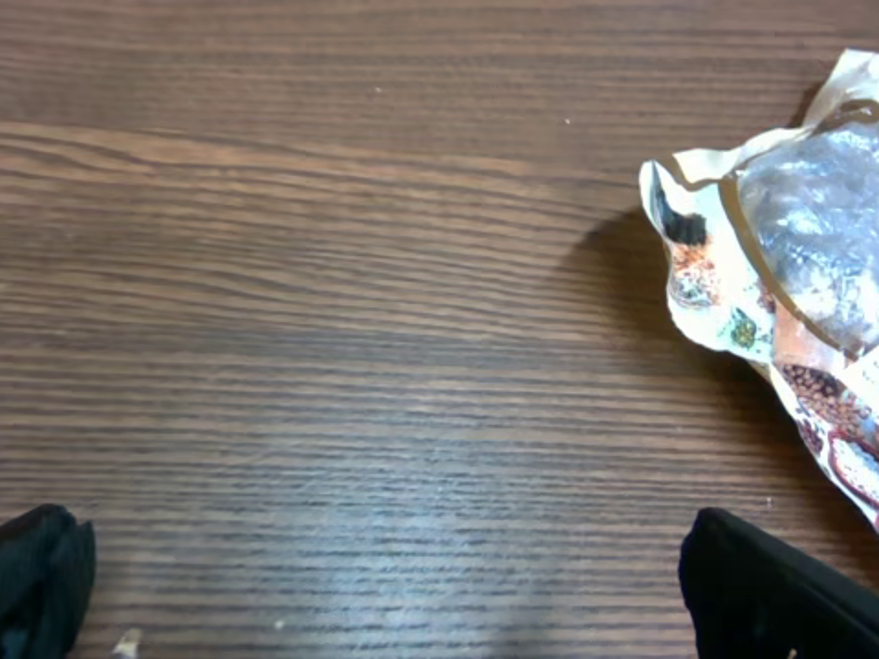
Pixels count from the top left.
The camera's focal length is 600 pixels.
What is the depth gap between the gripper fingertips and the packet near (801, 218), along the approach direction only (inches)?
4.0

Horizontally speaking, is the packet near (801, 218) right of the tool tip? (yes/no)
yes

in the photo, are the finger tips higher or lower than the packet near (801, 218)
lower

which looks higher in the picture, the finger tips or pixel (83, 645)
the finger tips

